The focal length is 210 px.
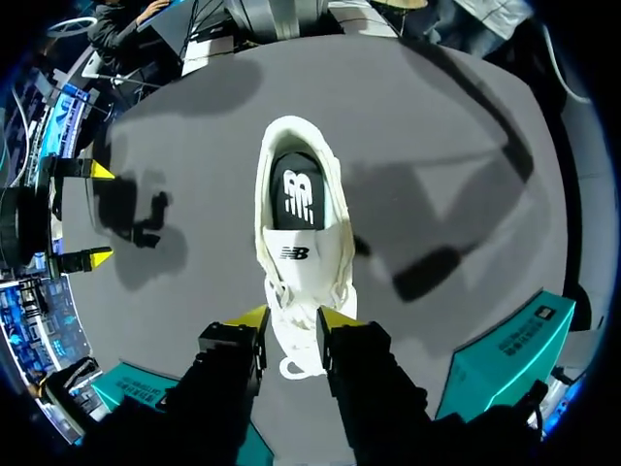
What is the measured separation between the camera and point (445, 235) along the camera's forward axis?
251 mm

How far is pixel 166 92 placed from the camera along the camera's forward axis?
0.272 meters

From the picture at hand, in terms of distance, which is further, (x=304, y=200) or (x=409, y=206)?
(x=409, y=206)

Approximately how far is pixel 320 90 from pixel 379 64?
129 mm

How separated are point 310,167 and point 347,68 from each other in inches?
8.23

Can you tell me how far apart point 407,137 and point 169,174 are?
375 millimetres

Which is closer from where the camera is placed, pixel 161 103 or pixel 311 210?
pixel 311 210

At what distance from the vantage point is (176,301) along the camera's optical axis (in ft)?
0.917

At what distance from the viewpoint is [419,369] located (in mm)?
255

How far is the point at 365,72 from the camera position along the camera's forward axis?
24.9 cm

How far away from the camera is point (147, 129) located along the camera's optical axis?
0.908 feet

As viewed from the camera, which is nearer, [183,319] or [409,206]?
[409,206]

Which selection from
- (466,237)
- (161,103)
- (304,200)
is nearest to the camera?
(304,200)

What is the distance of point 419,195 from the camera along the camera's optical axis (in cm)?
25.2

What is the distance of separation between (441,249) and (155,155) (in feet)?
1.616

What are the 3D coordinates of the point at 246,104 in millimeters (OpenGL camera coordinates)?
(-88, 197, -264)

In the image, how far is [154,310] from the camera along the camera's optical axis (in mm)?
284

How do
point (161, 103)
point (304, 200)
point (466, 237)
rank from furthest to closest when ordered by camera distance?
point (161, 103), point (466, 237), point (304, 200)

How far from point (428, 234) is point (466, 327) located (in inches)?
7.86

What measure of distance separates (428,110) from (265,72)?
27.5 cm

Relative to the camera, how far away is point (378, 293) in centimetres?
25.9

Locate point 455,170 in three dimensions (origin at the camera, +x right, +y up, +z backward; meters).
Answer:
(0.237, 0.097, -0.246)

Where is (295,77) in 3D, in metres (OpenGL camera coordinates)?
(-0.013, 0.245, -0.257)
